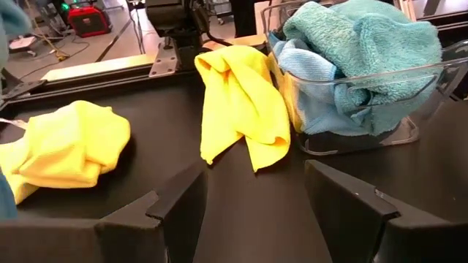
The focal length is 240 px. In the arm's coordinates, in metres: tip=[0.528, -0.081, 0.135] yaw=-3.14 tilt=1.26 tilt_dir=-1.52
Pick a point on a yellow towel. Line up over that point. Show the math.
Yellow towel: pixel (245, 103)
Going straight down, the gripper lands: below the image
Error right in the image ≈ -0.010 m
Error up in the image ≈ 0.210 m
Image right, in the arm's axes = (cos(yaw), sin(yaw)) = (cos(-3.14), sin(-3.14)) = (-1.000, -0.002)
Image up, in the arm's axes = (-sin(yaw), cos(yaw)) = (0.002, -1.000)
Move = error right * image right + error up * image up = -0.010 * (-1.000, -0.002) + 0.210 * (0.002, -1.000) = (0.010, -0.210) m
Goal = tip + move = (0.528, -0.081) + (0.010, -0.210) = (0.538, -0.291) m
Length of the move = sqrt(0.010^2 + (-0.210)^2) = 0.210 m
Already lined up (within 0.02 m)? 0.210 >= 0.02, so no
